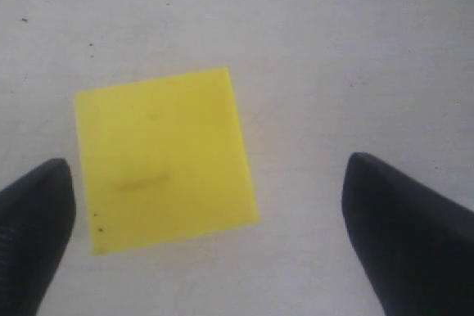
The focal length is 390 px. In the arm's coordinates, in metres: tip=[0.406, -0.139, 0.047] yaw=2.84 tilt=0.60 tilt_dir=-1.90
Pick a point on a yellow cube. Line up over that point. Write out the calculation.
Yellow cube: at (164, 159)
Spot straight below the gripper: (201, 200)
Error right in the image ~ -0.015 m
Error up in the image ~ 0.015 m
Image right, in the arm's axes = (cos(yaw), sin(yaw)) = (cos(2.84), sin(2.84)) = (-0.955, 0.297)
Image up, in the arm's axes = (-sin(yaw), cos(yaw)) = (-0.297, -0.955)
Move = error right * image right + error up * image up = -0.015 * (-0.955, 0.297) + 0.015 * (-0.297, -0.955) = (0.010, -0.019) m
Goal = tip + move = (0.406, -0.139) + (0.010, -0.019) = (0.416, -0.158) m
Distance to move = sqrt(0.010**2 + (-0.019)**2) = 0.021 m
Lined up before moving (within 0.02 m)? 0.021 >= 0.02, so no
